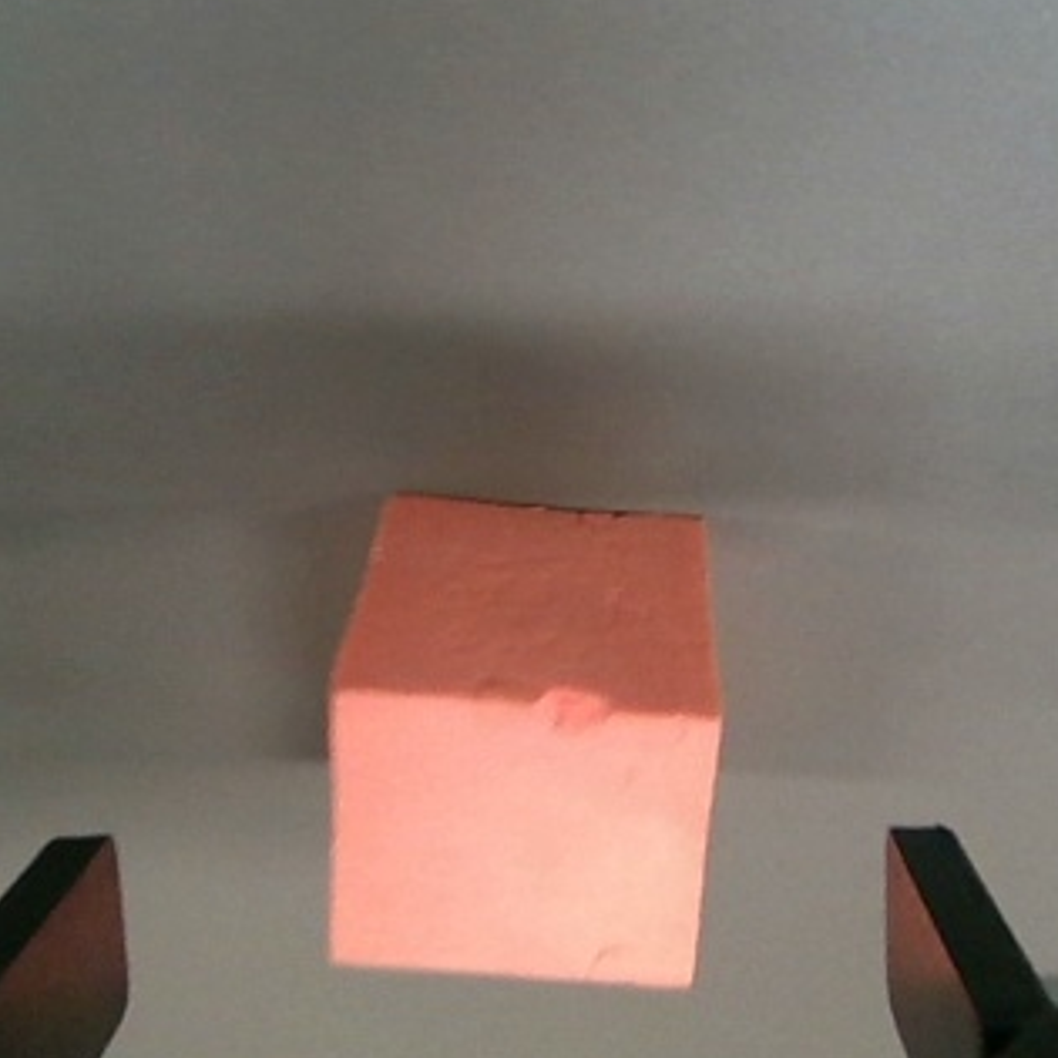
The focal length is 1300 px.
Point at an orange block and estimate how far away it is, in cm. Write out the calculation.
Location: (529, 663)
Edge pixels: (507, 972), (540, 510)
Size in the image = √((540 − 507)² + (972 − 510)²) = 463 px
Physical size ≈ 8.0 cm
Depth = focal length × physical size / size in the image = 1300 × 8.0 / 463 = 22.5 cm
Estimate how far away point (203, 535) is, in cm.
25.0
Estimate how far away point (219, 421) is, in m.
0.240
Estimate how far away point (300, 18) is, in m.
0.208
